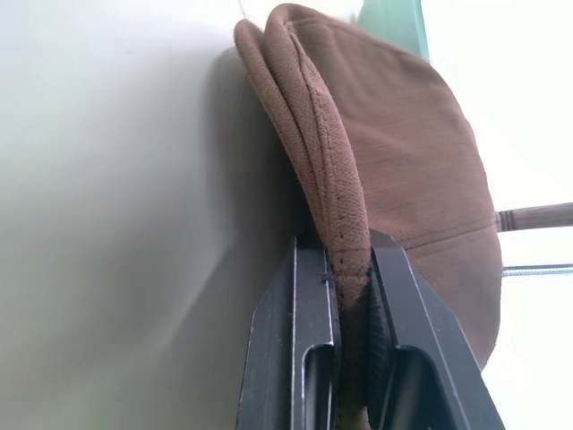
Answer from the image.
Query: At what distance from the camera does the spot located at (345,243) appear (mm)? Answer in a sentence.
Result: It's roughly 72 millimetres from the lens.
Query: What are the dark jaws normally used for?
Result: They are normally used for grasping and holding objects.
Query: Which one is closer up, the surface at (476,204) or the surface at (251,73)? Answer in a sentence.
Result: The closer one is the surface at (251,73).
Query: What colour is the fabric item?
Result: The fabric item is brown.
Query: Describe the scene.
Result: A dark gripper is holding a brown, stitched fabric item by its folded edge, with a narrow strap extending to the right. Behind it is a pale, bright background, with a patch of light green near the top.
